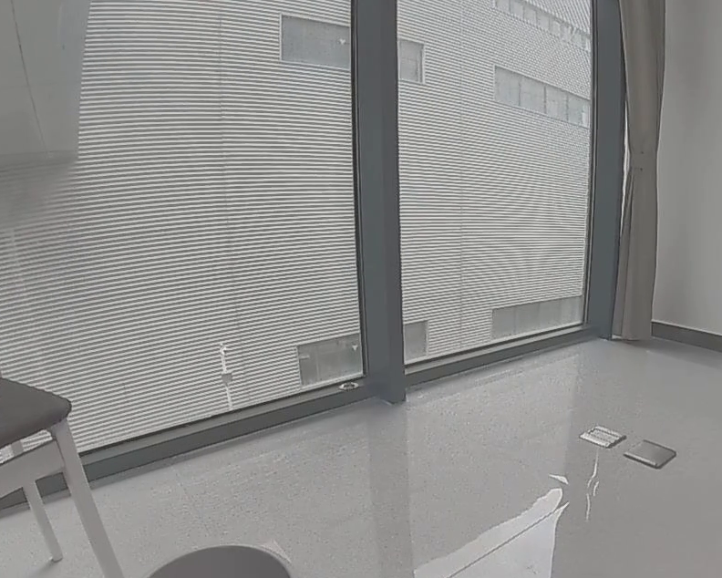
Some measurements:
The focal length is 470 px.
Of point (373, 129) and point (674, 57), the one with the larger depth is point (674, 57).
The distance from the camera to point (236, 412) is 1.50 m.
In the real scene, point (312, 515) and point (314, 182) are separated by 1.07 m, point to point.
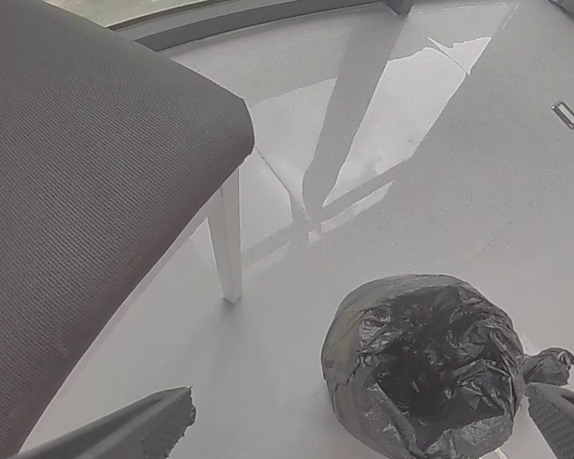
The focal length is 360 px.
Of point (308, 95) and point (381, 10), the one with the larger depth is point (381, 10).
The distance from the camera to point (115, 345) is 0.57 m.
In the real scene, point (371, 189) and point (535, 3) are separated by 1.90 m, point to point.
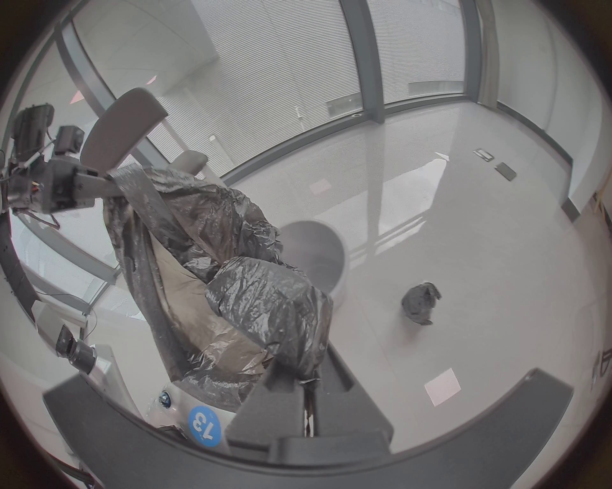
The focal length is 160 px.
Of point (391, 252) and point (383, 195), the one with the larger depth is point (383, 195).
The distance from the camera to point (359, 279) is 0.52 m.
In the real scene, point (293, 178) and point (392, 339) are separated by 0.88 m, point to point.
